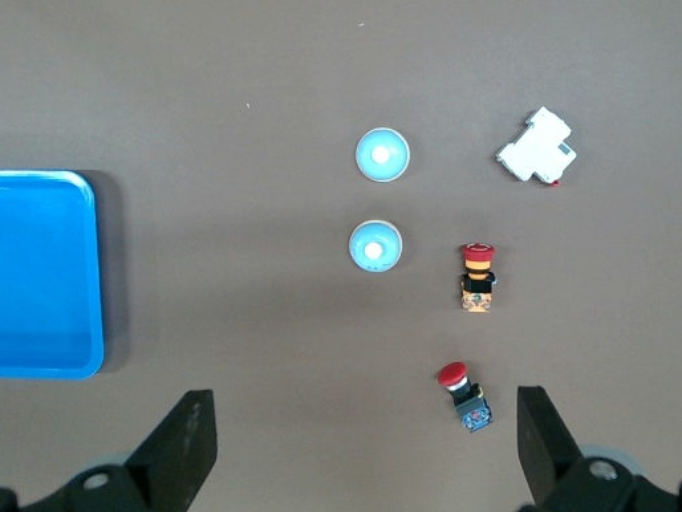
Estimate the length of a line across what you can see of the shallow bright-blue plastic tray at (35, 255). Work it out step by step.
Actual size ≈ 26.4 cm
Edges: (37, 171), (37, 377)
Size in pixels = 377 - 171 = 206 px
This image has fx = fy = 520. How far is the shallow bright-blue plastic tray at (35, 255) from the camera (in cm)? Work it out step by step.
Depth = focal length * actual size / size in pixels = 520 * 26.4 / 206 = 66.6 cm
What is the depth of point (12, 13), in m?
0.63
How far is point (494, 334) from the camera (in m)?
0.64
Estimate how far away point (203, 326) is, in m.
0.66
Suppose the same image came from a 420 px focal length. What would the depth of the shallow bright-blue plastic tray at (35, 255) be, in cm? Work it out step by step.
Depth = focal length * actual size / size in pixels = 420 * 26.4 / 206 = 53.8 cm
